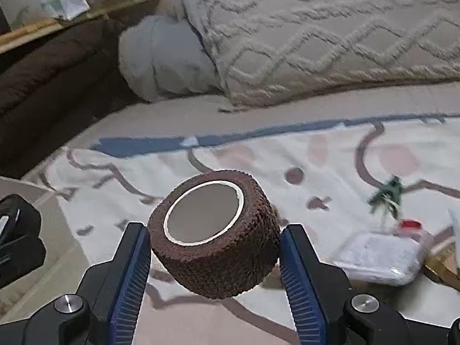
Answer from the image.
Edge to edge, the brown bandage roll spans 4.0 centimetres.
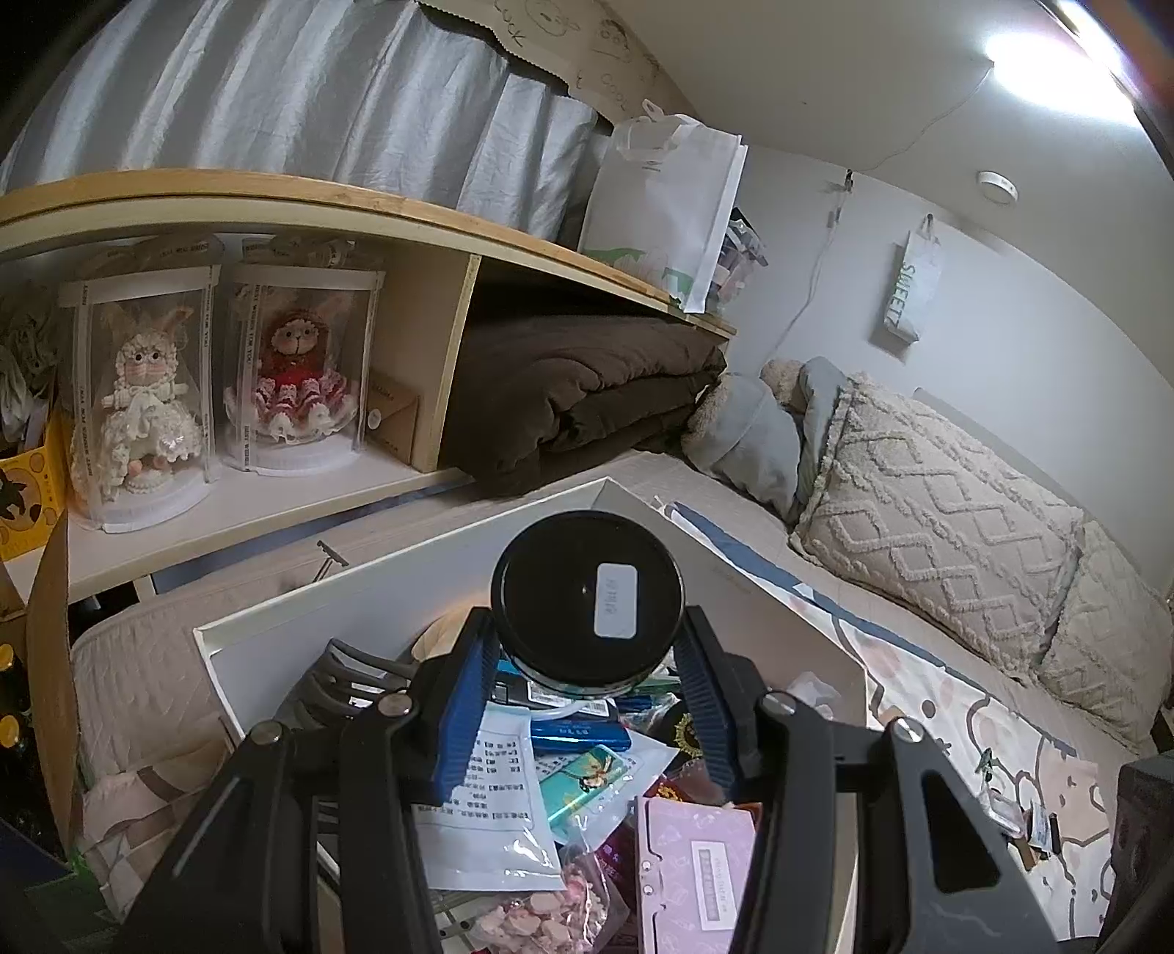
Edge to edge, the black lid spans 4.7 centimetres.
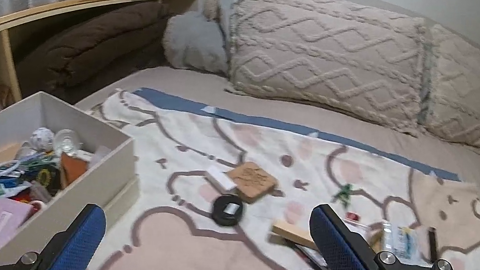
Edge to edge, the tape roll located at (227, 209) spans 4.5 centimetres.
